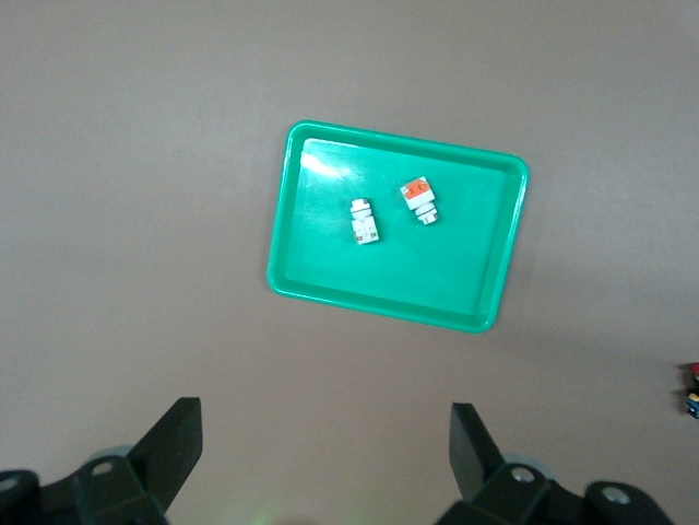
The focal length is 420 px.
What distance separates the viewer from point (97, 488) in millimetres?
97

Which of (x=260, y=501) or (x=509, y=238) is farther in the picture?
(x=260, y=501)

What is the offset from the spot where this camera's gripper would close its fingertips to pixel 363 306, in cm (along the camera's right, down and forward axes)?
(2.5, -0.4, 45.8)

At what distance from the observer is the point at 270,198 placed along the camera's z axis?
632mm

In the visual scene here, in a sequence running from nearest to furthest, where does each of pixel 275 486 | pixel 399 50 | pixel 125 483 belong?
pixel 125 483 < pixel 399 50 < pixel 275 486

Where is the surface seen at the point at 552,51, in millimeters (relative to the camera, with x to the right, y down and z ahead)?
(269, -291, 567)

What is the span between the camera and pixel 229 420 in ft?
2.282

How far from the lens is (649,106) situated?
1.862 feet

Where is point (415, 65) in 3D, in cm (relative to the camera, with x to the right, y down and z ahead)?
(8.7, -28.0, 58.5)

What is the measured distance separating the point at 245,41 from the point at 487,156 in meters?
0.379

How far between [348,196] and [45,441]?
26.68 inches

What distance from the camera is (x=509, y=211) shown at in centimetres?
58.9

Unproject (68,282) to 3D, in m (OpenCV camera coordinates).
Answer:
(-0.462, 0.025, 0.681)

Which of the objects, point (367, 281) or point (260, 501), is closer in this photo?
point (367, 281)

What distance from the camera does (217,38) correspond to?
0.602 meters

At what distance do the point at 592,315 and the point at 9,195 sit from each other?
0.917m

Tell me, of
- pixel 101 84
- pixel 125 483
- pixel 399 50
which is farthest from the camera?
pixel 101 84

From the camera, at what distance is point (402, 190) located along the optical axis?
0.588 meters

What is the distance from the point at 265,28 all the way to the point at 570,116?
0.442 meters

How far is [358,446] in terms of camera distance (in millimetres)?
682

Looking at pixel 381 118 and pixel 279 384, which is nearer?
pixel 381 118

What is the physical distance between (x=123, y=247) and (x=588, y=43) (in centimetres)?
73.5

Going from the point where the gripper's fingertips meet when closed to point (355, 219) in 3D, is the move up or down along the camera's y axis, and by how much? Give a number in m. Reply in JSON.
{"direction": "up", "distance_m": 0.129}

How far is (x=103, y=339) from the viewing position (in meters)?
0.692

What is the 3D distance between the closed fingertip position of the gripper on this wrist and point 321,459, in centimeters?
58.7

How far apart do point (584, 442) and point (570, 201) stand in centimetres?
37.0

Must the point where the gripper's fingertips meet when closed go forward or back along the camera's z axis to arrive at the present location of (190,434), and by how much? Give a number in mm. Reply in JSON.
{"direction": "back", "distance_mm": 22}
